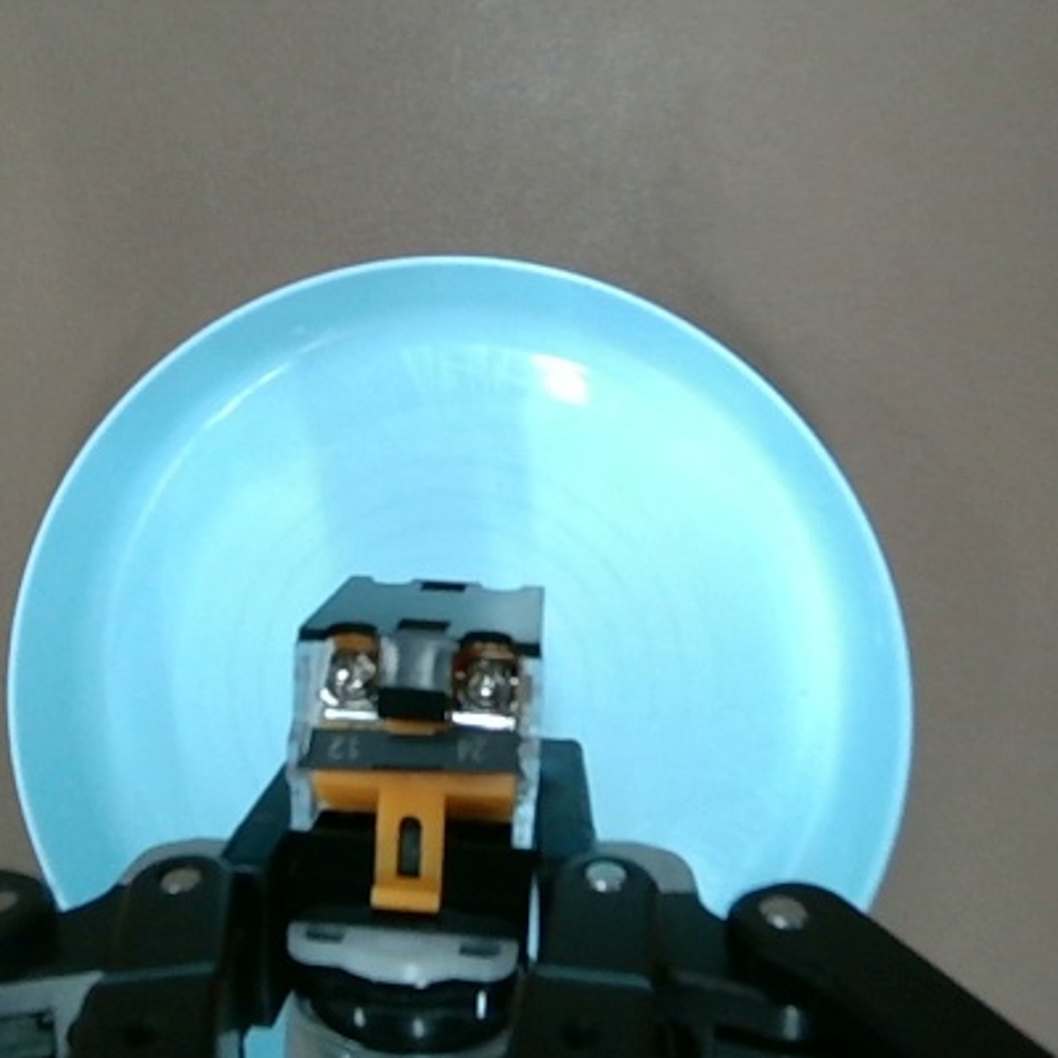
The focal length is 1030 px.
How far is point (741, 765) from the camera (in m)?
0.22
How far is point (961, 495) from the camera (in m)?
0.22
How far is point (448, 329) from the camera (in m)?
0.22
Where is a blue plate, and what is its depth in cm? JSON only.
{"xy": [482, 421], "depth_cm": 22.2}
